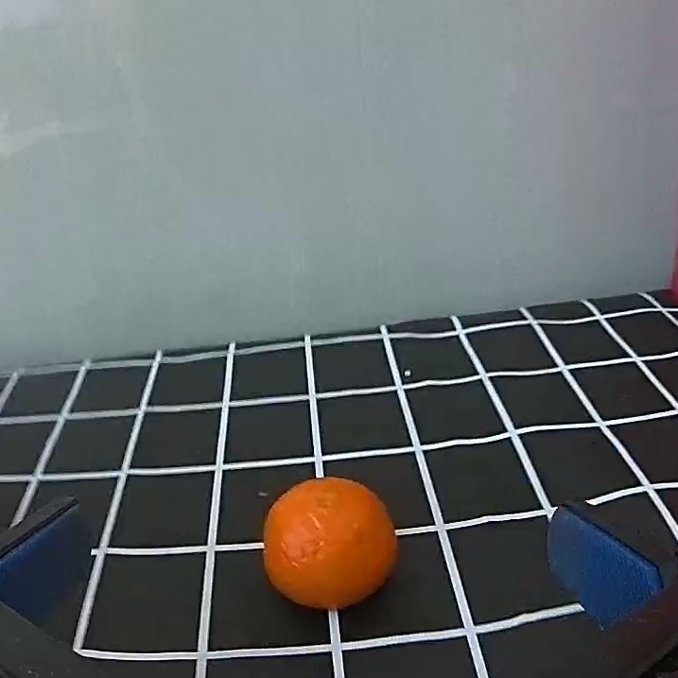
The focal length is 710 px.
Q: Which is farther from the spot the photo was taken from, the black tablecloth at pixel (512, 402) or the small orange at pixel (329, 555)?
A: Farther: the black tablecloth
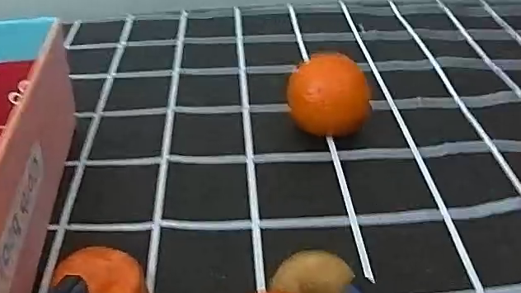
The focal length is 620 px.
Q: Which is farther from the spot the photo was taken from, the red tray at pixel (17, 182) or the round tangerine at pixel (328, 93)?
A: Farther: the round tangerine
